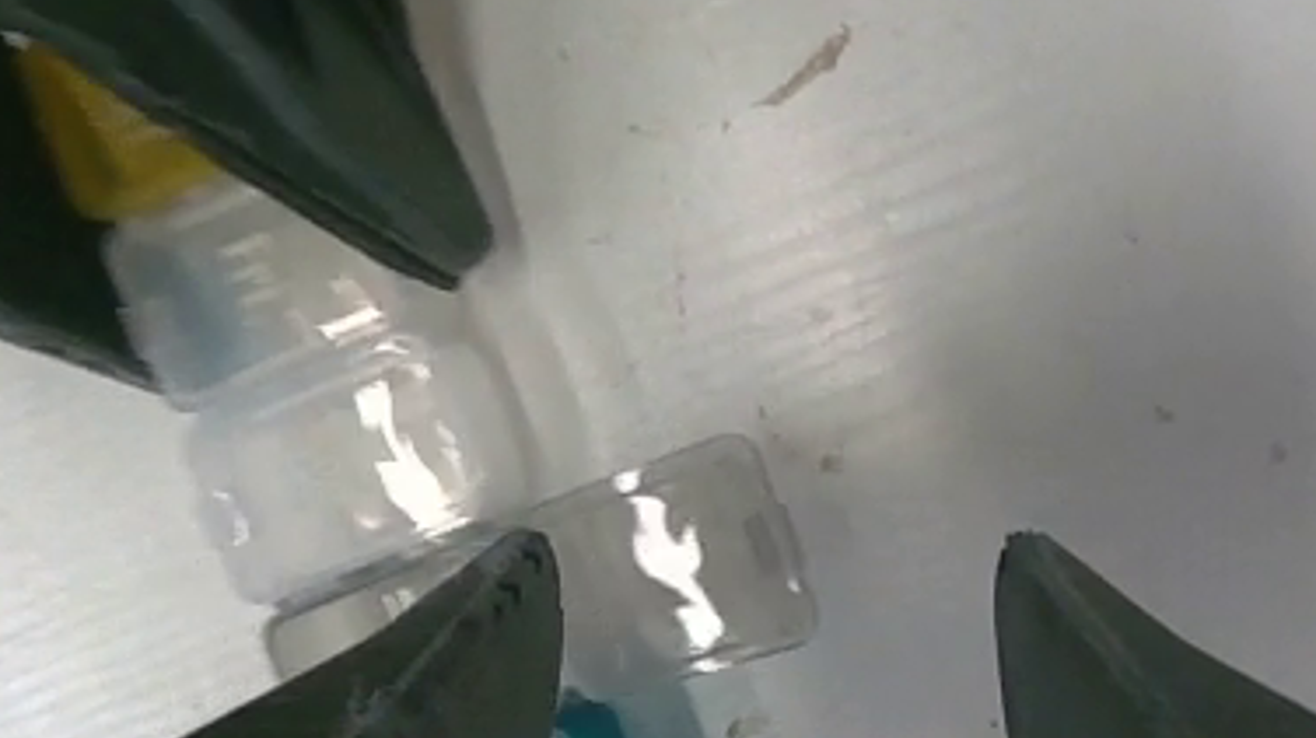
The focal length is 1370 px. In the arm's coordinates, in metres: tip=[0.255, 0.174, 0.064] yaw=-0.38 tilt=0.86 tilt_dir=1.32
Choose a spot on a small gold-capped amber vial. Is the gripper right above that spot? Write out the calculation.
Small gold-capped amber vial: pixel (124, 166)
Going straight down, the gripper lands at: (832, 510)
Offset right in the picture ≈ -0.096 m
Offset up in the picture ≈ 0.048 m
Picture right, in the arm's axes = (cos(yaw), sin(yaw)) = (cos(-0.38), sin(-0.38)) = (0.929, -0.371)
Picture up, in the arm's axes = (-sin(yaw), cos(yaw)) = (0.371, 0.929)
Move = offset right × picture right + offset up × picture up = -0.096 × (0.929, -0.371) + 0.048 × (0.371, 0.929) = (-0.071, 0.080) m
Target = tip + move = (0.255, 0.174) + (-0.071, 0.080) = (0.184, 0.254) m
Length of the move = √((-0.071)² + 0.080²) = 0.107 m
Lined up (within 0.02 m)? 0.107 ≥ 0.02, so no
